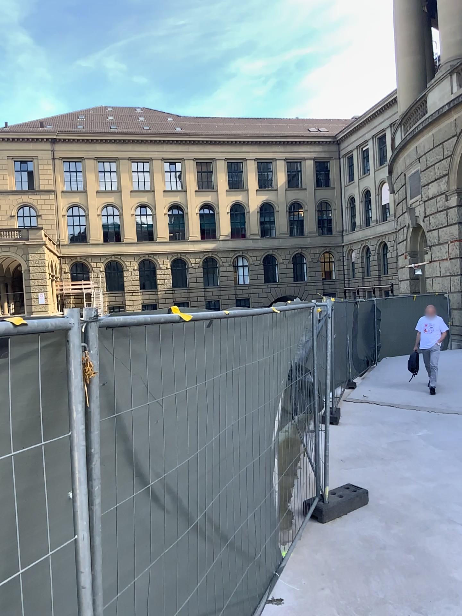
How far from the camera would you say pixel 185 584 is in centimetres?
258

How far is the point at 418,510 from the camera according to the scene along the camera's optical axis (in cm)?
458

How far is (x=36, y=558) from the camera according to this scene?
67.4 inches

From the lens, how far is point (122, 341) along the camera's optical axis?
182 cm

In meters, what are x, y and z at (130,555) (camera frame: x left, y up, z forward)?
(0.34, -0.86, 1.73)

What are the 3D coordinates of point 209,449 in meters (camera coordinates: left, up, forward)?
(0.12, -0.88, 3.04)

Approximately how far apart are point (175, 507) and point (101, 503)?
49 cm

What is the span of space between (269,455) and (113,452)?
89.5 inches

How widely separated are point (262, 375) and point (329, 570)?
148cm

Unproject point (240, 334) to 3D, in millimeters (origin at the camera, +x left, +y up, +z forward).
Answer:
(-61, -192, 2951)

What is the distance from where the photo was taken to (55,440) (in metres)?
1.59

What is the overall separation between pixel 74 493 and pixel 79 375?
33 cm

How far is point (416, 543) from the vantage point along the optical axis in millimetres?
4043

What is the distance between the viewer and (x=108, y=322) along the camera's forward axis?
1674 millimetres

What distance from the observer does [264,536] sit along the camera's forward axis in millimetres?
3588

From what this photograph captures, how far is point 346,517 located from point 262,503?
1234mm

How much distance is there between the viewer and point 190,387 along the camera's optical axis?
2453 mm
